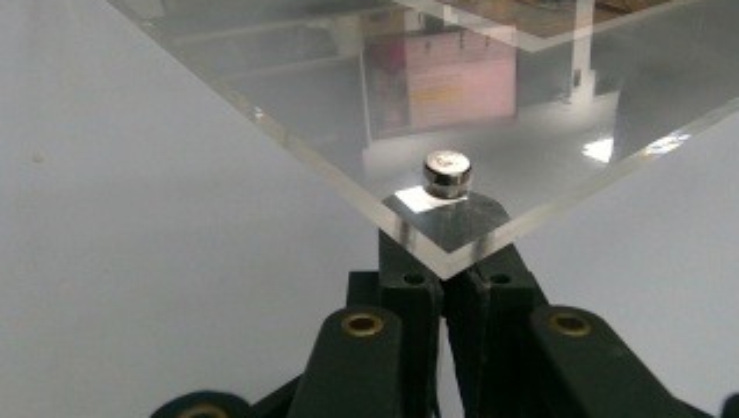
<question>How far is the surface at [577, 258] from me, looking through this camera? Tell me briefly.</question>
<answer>Roughly 17.1 cm from the viewpoint.</answer>
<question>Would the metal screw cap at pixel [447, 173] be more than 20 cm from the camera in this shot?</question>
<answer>no</answer>
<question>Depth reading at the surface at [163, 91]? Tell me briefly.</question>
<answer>Around 18.6 cm.</answer>
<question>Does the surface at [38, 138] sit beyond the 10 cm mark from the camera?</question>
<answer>yes</answer>
